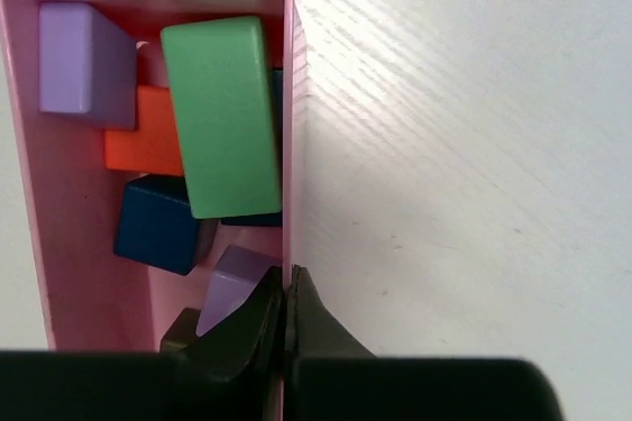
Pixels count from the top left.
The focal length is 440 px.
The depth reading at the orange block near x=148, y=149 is 15.6 cm.
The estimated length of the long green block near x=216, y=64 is 5.8 cm.
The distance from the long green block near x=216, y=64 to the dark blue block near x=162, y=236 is 6.6 cm.
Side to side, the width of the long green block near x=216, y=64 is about 2.9 cm.
